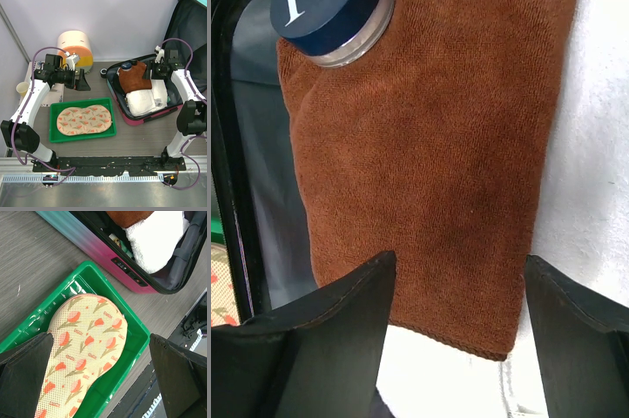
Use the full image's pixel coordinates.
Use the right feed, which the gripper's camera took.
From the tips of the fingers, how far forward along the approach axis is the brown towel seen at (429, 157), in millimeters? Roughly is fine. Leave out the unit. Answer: 51
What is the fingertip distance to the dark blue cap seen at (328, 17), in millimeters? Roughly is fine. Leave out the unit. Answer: 127
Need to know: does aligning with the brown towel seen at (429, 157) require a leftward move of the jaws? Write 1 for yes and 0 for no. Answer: 1
